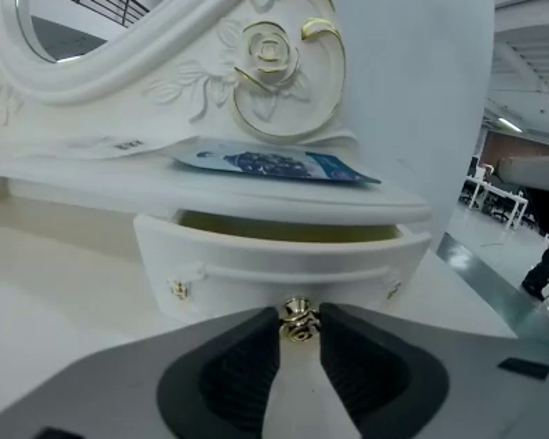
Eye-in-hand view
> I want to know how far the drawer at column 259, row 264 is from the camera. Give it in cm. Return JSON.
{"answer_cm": 10.0}
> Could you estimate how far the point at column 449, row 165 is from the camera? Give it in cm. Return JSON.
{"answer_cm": 29.0}
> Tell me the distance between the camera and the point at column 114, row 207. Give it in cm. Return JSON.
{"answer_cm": 23.1}
